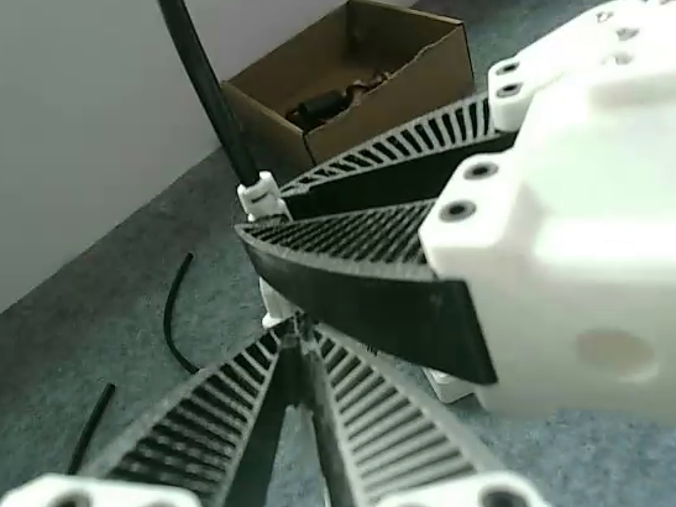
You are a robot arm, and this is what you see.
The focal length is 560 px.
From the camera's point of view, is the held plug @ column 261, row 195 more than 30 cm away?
No
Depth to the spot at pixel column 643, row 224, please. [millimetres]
76 mm
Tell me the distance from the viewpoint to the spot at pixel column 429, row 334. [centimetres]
9.3 cm
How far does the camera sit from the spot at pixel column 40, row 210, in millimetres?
437 mm
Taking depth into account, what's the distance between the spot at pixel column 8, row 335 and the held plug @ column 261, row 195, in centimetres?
38.5 cm
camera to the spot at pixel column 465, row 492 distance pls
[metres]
0.070 m
